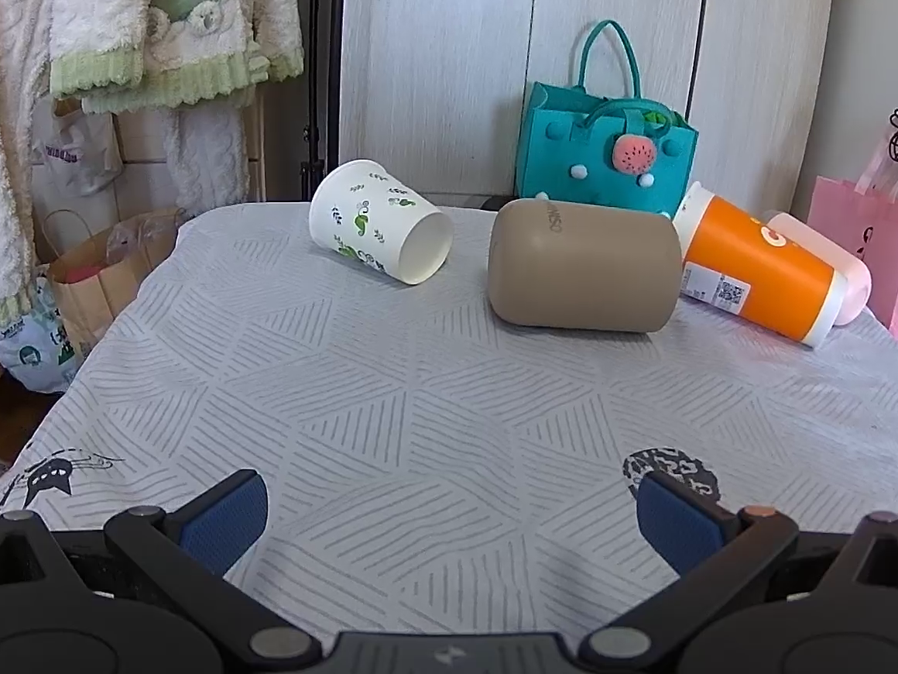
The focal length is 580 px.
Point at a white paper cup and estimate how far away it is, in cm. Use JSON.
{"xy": [363, 213], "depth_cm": 36.5}
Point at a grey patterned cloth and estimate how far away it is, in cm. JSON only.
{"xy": [449, 465], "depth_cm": 24.5}
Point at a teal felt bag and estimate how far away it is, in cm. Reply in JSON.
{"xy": [574, 143], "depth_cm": 87.6}
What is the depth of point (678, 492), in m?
0.120
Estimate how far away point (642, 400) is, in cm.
29.5
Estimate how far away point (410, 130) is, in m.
1.033
